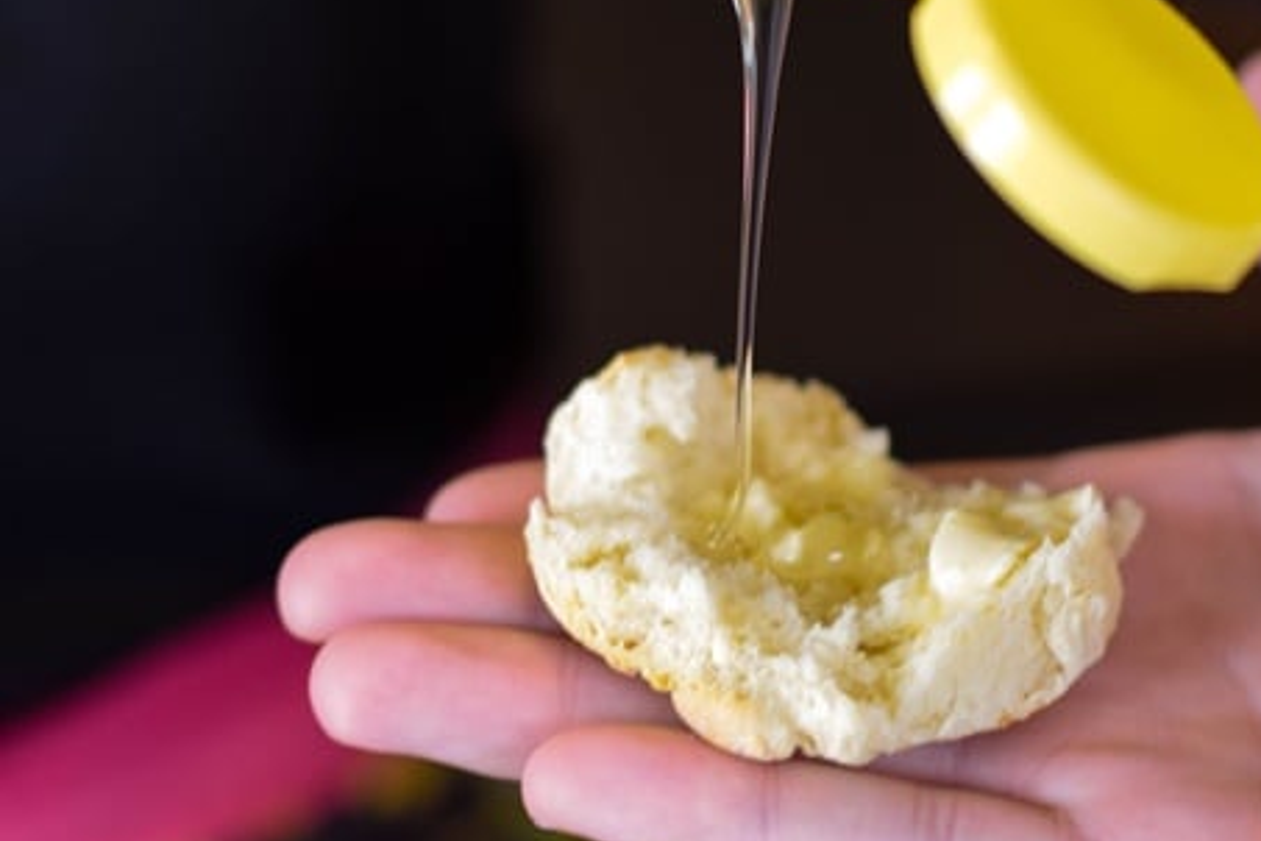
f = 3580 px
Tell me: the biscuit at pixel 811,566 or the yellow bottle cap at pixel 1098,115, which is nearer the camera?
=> the yellow bottle cap
